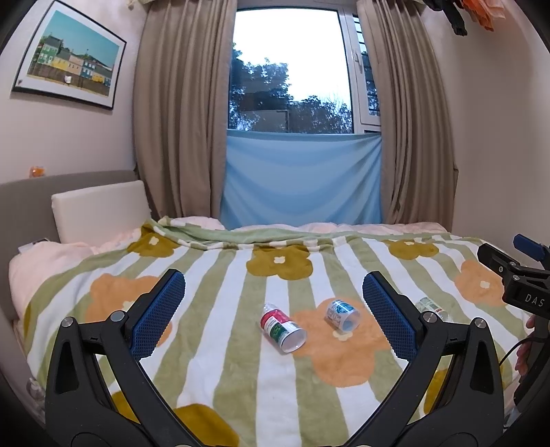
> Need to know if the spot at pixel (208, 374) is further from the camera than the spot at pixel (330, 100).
No.
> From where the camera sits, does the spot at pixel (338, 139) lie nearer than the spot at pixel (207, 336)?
No.
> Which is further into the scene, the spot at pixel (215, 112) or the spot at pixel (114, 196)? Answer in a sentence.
Out of the spot at pixel (215, 112) and the spot at pixel (114, 196), the one further from the camera is the spot at pixel (215, 112).
